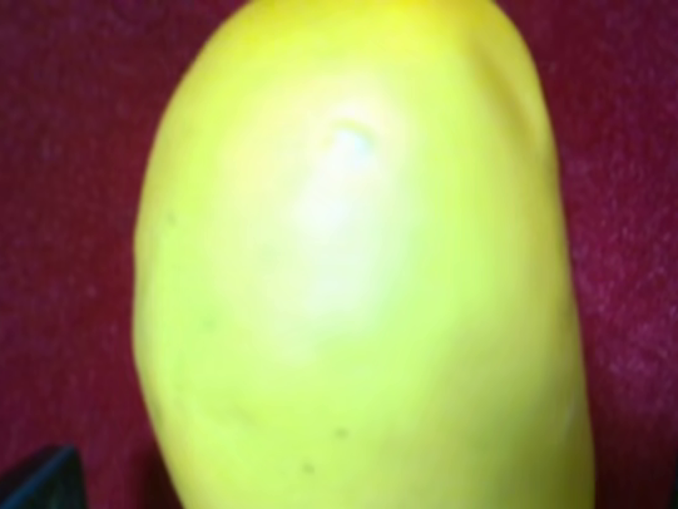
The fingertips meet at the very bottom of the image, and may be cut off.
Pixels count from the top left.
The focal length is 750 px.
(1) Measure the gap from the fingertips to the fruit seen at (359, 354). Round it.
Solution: Around 0.04 meters, I'd say.
